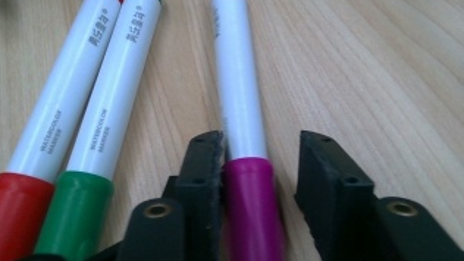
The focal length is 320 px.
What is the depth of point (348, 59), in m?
0.136
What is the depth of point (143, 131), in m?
0.119
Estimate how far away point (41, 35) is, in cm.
13.9
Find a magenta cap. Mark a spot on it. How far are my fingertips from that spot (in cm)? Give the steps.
Where the fingertips would meet: pixel (258, 153), depth ≈ 11.2 cm
Magenta cap: pixel (256, 244), depth ≈ 7.7 cm
Forward = object depth - fingertip depth = 7.7 - 11.2 = -3.5 cm
Right of the fingertips ≈ -0.3 cm
Down from the fingertips ≈ 2.0 cm
Straight-line distance = √(forward² + right² + down²) = √((-3.5)² + (-0.3)² + 2.0²) = 4.0 cm
